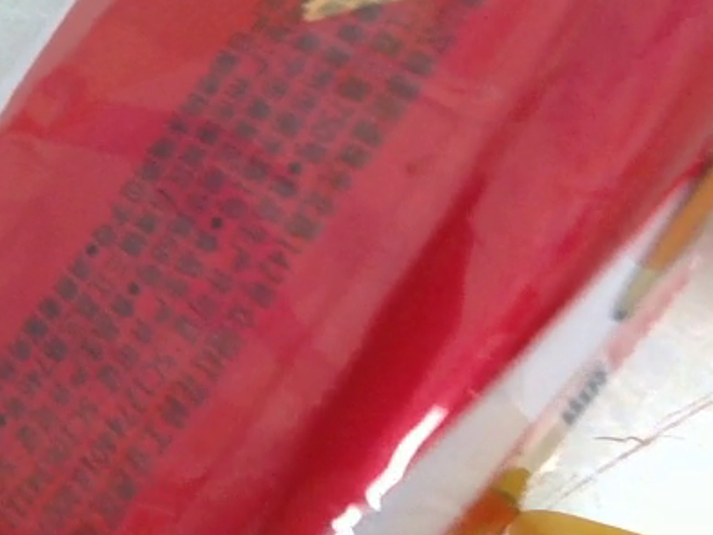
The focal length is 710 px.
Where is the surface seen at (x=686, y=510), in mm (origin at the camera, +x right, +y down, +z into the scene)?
(54, 40, 122)

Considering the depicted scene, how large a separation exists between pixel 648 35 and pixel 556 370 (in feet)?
0.086

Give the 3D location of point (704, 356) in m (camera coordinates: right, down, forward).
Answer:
(0.057, 0.015, 0.122)

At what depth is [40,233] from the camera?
0.057 metres

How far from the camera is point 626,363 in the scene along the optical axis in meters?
0.121

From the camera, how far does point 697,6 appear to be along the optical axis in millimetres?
56

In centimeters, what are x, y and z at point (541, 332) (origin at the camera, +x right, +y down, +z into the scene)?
(1.4, 0.5, 5.4)

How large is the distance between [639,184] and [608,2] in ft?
0.045

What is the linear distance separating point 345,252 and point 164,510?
0.075 feet

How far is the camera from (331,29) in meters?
0.053

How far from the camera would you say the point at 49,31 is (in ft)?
0.368

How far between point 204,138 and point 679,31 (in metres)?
0.037

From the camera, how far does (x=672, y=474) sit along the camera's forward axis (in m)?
0.121

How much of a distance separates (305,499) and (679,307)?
9.2 centimetres

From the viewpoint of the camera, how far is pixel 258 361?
0.168ft

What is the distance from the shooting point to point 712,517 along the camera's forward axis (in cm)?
12.2

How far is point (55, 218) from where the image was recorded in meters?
0.057
